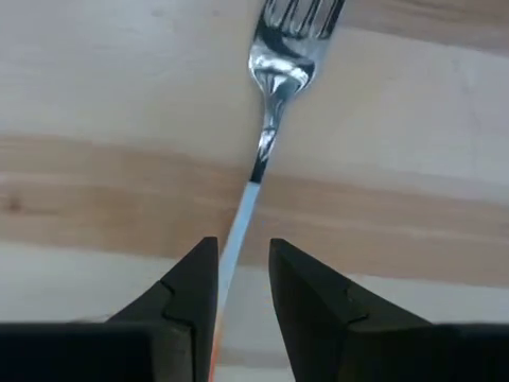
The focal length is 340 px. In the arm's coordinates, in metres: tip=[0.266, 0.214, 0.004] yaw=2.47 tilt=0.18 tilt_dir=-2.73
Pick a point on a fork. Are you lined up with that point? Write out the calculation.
Fork: at (297, 21)
Going straight down, the gripper lands at: (237, 236)
Offset right in the picture ~ 0.019 m
Offset up in the picture ~ 0.073 m
Picture right, in the arm's axes = (cos(yaw), sin(yaw)) = (cos(2.47), sin(2.47)) = (-0.783, 0.622)
Picture up, in the arm's axes = (-sin(yaw), cos(yaw)) = (-0.622, -0.783)
Move = offset right * picture right + offset up * picture up = 0.019 * (-0.783, 0.622) + 0.073 * (-0.622, -0.783) = (-0.060, -0.045) m
New position = tip + move = (0.266, 0.214) + (-0.060, -0.045) = (0.206, 0.169) m
Length of the move = sqrt((-0.060)**2 + (-0.045)**2) = 0.075 m
Lined up (within 0.02 m)? 0.075 >= 0.02, so no
